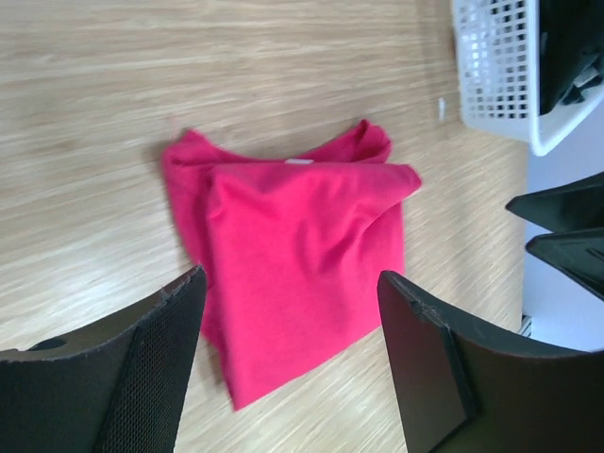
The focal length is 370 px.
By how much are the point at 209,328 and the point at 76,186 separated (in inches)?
5.19

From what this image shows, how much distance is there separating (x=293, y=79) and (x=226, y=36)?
2.64 inches

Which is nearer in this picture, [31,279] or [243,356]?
[31,279]

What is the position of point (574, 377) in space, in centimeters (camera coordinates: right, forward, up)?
(3.5, 4.7, -1.9)

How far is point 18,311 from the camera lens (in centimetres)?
20.8

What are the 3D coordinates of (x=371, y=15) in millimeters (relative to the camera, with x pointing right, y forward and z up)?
(67, 361, 210)

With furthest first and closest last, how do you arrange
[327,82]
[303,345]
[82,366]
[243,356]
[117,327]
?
[327,82] > [303,345] > [243,356] > [117,327] > [82,366]

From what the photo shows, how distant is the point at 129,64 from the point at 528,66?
0.379 meters

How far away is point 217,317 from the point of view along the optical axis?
0.269 m

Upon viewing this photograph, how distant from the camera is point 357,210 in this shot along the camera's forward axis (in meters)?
0.302

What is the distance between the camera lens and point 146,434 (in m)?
0.088

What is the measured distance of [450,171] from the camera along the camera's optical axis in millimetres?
504

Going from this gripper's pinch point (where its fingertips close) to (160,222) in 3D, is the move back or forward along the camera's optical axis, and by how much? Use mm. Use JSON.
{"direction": "forward", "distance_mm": 105}

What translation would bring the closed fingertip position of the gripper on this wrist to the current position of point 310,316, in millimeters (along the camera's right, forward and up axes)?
(9, 166, -57)

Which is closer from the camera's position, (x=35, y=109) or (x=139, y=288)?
(x=35, y=109)

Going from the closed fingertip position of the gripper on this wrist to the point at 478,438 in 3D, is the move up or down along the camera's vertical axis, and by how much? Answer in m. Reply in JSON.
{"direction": "down", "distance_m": 0.023}

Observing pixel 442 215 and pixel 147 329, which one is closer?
pixel 147 329

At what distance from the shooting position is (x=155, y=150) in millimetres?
245

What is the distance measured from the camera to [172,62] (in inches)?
9.61

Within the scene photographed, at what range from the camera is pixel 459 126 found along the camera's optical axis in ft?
1.648

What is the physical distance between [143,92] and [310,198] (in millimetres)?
135

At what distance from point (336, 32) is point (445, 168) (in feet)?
0.813

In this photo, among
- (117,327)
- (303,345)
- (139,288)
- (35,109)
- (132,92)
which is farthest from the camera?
(303,345)

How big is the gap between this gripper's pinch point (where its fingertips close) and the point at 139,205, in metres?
0.145

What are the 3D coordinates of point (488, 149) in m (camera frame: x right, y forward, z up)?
(0.288, 0.571, 0.123)

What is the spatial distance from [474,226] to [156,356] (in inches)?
22.58

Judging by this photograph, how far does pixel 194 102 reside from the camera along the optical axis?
25.8 centimetres
